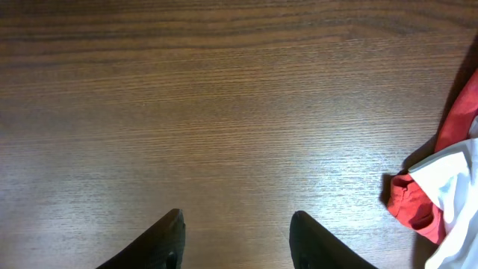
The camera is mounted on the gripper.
How far do I need to slide sideways to line up with the red cloth located at (411, 206) in cm?
17 cm to the right
Would a 6 cm advance of the TCP along its approach vector fall short of the red cloth located at (411, 206)? (Y/N)
Y
